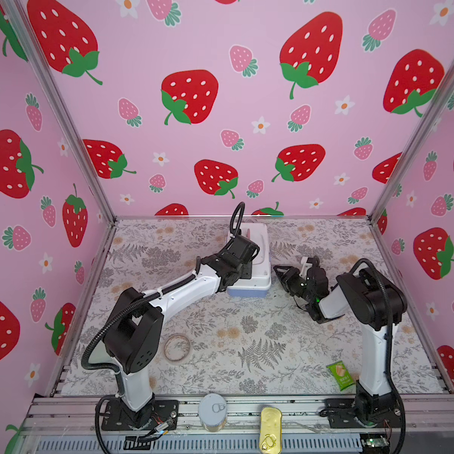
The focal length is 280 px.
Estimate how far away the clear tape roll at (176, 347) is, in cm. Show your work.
Actual size ≈ 8.3 cm
Edges: (176, 333), (176, 361)
Apparent size = 361 - 333 = 28 px
Distance from the camera = focal length * actual size / apparent size = 280 * 8.3 / 28 = 83.0 cm
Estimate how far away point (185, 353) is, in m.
0.866
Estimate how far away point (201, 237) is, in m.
1.171
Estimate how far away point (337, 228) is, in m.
1.210
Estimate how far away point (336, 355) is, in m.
0.863
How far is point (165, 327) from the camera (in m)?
0.922
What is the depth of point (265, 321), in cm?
93.2
